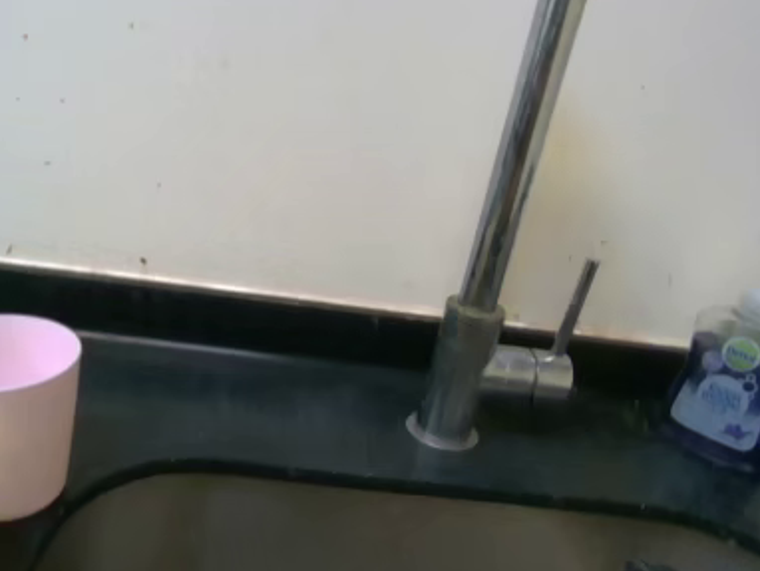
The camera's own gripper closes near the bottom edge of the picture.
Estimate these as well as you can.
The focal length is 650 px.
Estimate the left/right move needed to align the gripper with the tap at (478, 365). (Unit: cm) No need to be exact. Say it as you would aloud.
Answer: right by eleven centimetres
The tap at (478, 365): still ahead of the fingertips after they advance 10 centimetres in the direction they face? (Y/N)
Answer: Y
